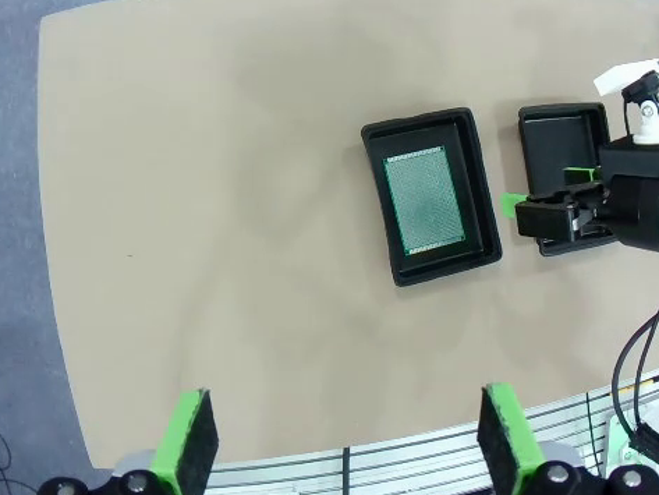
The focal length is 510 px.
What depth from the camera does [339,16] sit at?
0.574 metres

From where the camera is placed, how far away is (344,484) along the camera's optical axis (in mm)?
718

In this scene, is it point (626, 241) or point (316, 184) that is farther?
point (316, 184)

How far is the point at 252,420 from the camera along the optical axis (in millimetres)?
596

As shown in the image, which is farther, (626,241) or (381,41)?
(381,41)

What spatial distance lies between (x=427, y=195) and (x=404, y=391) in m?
0.246

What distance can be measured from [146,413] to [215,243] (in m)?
0.235

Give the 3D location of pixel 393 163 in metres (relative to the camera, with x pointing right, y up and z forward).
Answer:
(0.076, 0.100, 0.592)

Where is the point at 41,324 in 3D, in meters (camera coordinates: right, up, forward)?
(-0.925, -0.246, 1.413)

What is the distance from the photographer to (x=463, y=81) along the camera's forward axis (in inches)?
23.45

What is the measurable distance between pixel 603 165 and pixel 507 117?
0.904 feet

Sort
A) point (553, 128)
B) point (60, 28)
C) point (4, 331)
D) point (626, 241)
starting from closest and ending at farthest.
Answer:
point (626, 241) < point (60, 28) < point (553, 128) < point (4, 331)

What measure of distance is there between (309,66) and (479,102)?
21.8 centimetres

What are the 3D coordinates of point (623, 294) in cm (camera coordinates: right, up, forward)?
(42.6, -7.0, 64.0)

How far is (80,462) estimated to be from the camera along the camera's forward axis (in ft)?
4.790

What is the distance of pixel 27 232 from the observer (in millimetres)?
1383

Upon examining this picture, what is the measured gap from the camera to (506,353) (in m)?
0.625

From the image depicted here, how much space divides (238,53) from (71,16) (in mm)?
234

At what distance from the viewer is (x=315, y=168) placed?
58.3 cm

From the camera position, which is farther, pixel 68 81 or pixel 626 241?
pixel 68 81

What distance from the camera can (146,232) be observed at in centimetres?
56.8

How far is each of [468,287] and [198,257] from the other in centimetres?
33.3

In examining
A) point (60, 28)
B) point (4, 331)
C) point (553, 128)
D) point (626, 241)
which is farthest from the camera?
point (4, 331)
